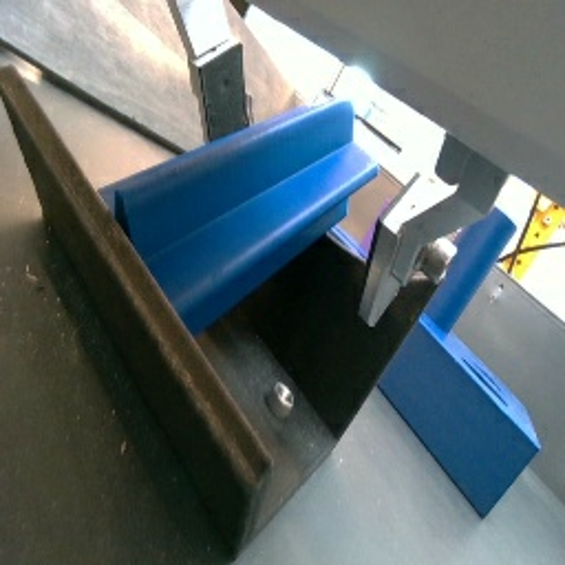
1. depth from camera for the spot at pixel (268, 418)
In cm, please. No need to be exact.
around 13 cm
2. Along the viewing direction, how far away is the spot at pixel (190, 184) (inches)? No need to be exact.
around 4 in
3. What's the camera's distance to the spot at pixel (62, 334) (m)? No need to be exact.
around 0.10 m
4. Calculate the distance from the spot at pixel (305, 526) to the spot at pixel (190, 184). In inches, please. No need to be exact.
around 4 in
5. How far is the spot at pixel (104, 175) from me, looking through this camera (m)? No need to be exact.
around 0.20 m
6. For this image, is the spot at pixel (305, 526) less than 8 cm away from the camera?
no
